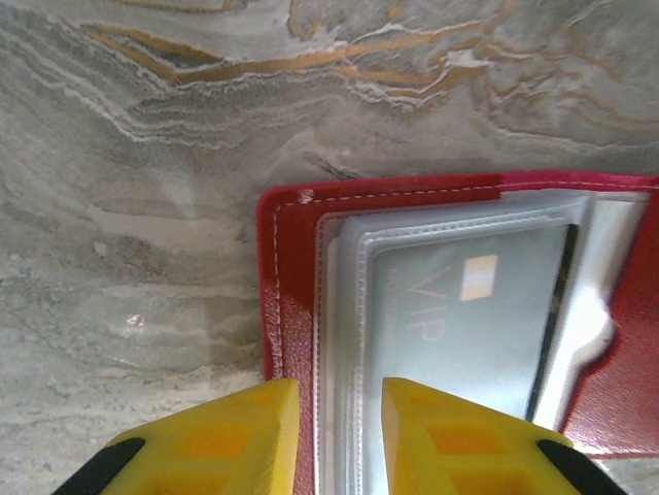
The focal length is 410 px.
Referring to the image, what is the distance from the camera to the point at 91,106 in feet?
0.230

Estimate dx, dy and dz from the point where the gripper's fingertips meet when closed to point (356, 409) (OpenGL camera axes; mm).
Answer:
(4, -6, -10)

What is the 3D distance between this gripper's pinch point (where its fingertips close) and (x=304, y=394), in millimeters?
12

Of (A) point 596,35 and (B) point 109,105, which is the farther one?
(A) point 596,35

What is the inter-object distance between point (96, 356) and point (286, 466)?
48 millimetres

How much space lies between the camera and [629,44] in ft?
0.312

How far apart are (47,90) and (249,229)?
0.042 meters

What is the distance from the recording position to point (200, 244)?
0.279ft

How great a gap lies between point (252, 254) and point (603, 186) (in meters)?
0.091

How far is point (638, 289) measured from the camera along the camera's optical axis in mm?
118

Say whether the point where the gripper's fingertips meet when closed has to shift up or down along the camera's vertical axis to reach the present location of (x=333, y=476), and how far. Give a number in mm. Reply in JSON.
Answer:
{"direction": "down", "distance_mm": 28}

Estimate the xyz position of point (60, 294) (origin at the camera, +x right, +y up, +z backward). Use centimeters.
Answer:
(-5.5, -0.9, -8.1)

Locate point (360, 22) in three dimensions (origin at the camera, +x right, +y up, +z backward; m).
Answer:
(0.005, 0.043, -0.077)

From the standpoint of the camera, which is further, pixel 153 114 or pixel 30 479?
pixel 30 479

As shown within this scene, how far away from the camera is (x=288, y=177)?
3.34 inches

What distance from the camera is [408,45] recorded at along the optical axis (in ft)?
0.266

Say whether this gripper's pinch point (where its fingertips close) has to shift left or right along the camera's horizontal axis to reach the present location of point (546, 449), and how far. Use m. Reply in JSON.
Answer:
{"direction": "right", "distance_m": 0.030}

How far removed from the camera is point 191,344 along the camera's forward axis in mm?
94

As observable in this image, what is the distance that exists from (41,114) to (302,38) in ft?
0.156

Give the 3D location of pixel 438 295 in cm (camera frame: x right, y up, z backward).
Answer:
(2.4, -1.1, -9.5)

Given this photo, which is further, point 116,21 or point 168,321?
point 168,321

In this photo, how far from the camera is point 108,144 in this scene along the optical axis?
0.240 ft

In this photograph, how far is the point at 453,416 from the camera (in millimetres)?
70

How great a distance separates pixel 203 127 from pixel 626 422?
0.158 meters
